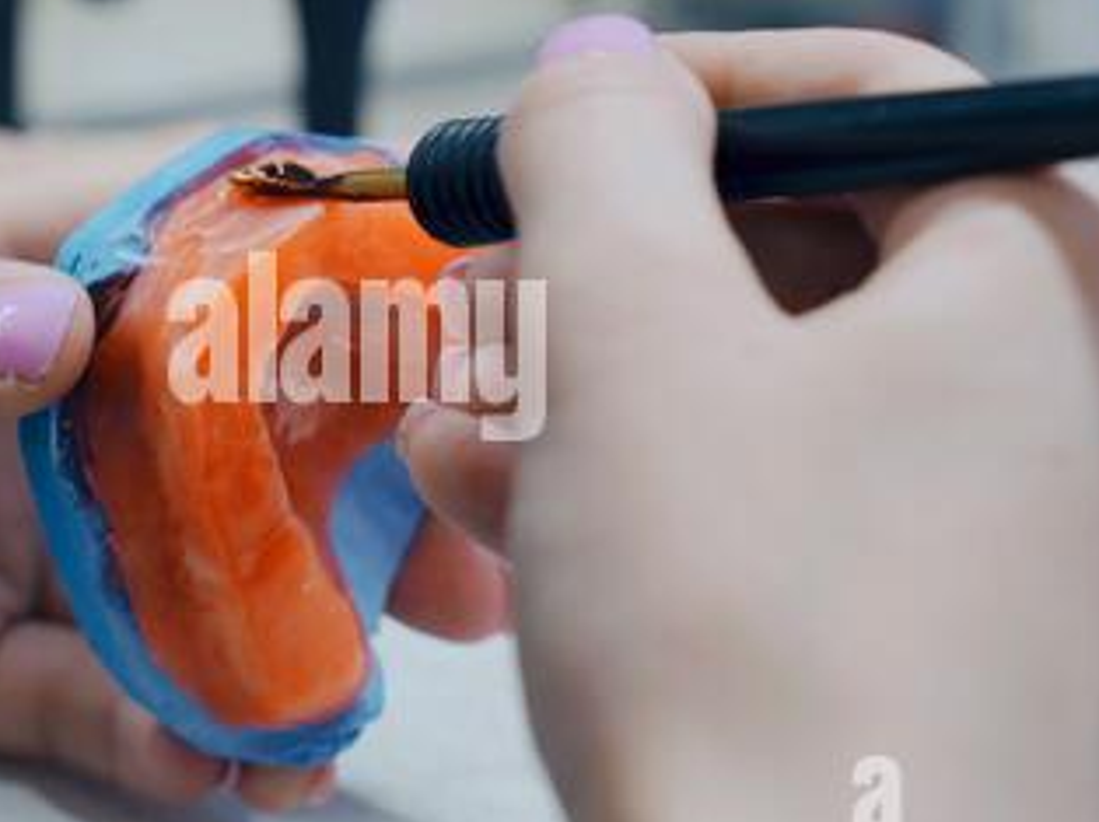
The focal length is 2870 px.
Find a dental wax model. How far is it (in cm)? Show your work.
Location: (232, 470)
Endpoints: (232, 134), (239, 757)
Size in pixels = sqrt((239 - 232)**2 + (757 - 134)**2) = 623 px
Physical size ~ 6.8 cm
Depth = focal length * physical size / size in pixels = 2870 * 6.8 / 623 = 31.3 cm
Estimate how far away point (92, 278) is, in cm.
31.1
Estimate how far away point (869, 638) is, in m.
0.24
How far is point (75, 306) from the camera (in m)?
0.30
